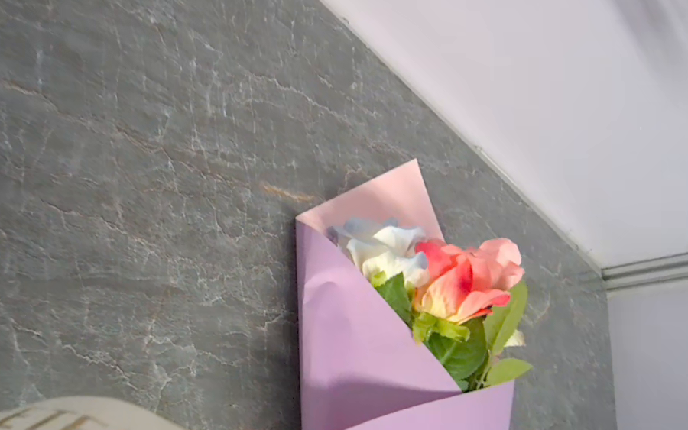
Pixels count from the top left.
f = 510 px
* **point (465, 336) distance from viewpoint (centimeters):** 39.8
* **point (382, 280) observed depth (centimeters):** 37.8
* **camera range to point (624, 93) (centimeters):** 62.4
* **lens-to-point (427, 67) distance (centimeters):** 57.8
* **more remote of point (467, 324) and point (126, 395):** point (467, 324)
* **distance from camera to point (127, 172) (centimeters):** 29.2
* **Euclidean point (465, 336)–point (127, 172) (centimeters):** 26.4
